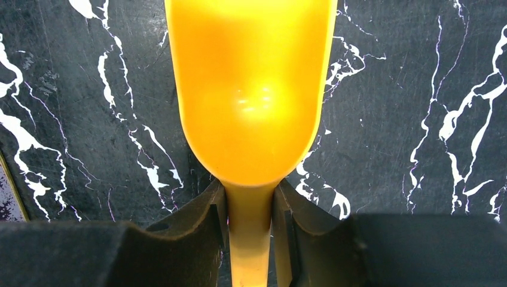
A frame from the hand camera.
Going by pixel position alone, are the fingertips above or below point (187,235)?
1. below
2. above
2. above
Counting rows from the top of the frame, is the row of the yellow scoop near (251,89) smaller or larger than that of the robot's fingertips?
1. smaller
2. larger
1. smaller
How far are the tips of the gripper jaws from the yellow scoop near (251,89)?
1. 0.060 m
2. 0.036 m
1. 0.060 m
